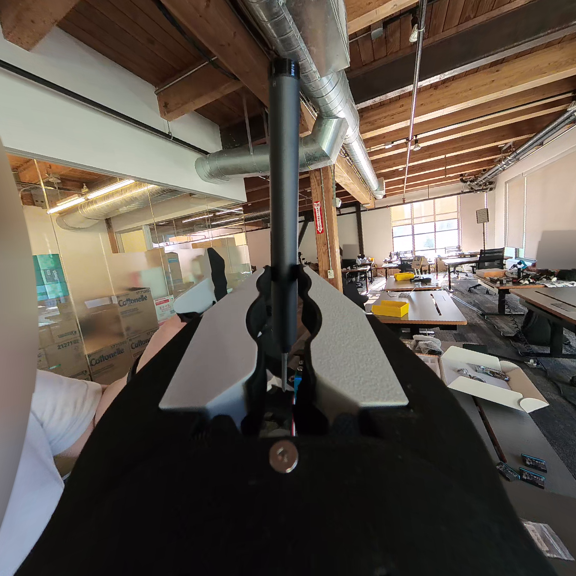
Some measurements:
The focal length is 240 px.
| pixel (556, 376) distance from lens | 2361 millimetres |
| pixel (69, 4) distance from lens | 1479 millimetres |
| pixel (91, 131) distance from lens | 2084 millimetres |
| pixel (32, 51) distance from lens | 1748 millimetres |
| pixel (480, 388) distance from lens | 1063 millimetres |
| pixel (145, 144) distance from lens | 2533 millimetres |
